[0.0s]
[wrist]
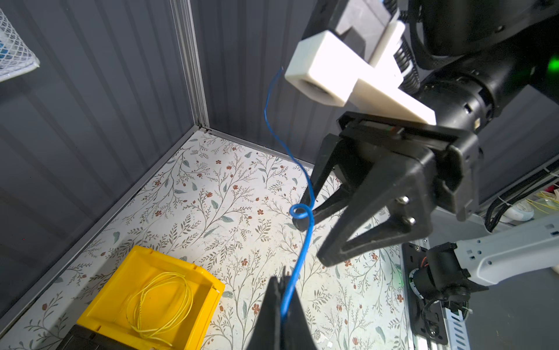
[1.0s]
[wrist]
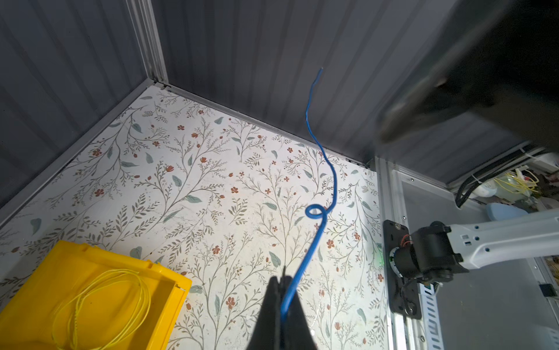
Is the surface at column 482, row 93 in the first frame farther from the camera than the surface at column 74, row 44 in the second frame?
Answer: no
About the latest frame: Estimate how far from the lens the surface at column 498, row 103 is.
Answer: 4.2 in
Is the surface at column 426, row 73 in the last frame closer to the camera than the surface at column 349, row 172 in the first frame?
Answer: yes
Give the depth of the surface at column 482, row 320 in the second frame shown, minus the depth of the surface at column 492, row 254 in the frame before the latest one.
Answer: 5.4 in
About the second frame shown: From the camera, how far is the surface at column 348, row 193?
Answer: 21.2 in
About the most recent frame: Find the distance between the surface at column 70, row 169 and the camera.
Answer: 15.2 in
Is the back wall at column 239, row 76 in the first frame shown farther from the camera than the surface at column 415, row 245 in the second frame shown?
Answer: yes
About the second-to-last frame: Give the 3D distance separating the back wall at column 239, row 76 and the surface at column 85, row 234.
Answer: 21.3 in
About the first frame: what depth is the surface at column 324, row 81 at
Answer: 3.7 in
